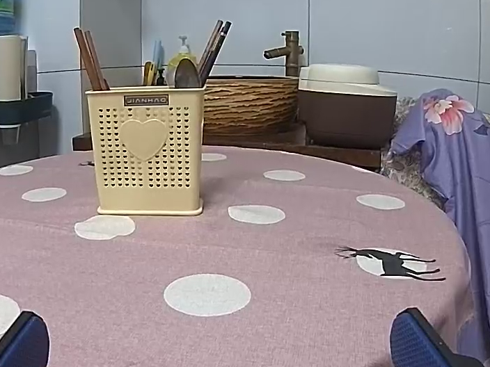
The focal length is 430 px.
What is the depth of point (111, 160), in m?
0.510
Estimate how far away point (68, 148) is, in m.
1.199
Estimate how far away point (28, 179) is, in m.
0.692
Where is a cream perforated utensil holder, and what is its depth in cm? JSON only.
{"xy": [146, 133], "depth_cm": 49.7}
